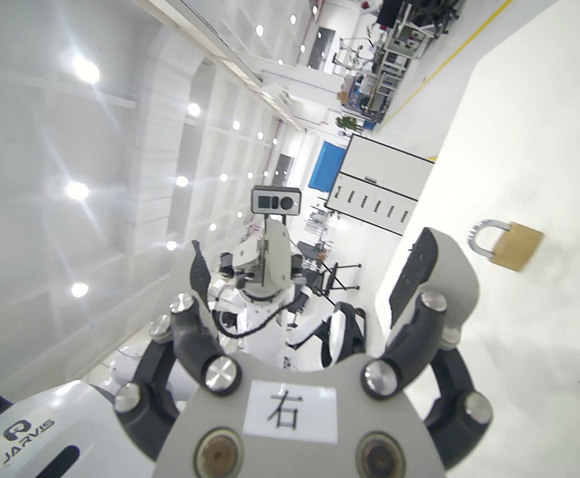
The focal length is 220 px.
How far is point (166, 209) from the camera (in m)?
3.869
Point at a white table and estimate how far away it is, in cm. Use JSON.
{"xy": [521, 136], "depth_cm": 25.4}
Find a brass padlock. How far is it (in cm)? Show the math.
Location: (516, 247)
Edges: (495, 264), (510, 222)
Size in the image = sqrt((510 - 495)^2 + (264 - 222)^2) = 45 px
Real size: about 4.4 cm
Distance = focal length * real size / size in the image = 220 * 4.4 / 45 = 21.5 cm
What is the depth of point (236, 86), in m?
4.356
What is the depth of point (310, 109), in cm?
590.3
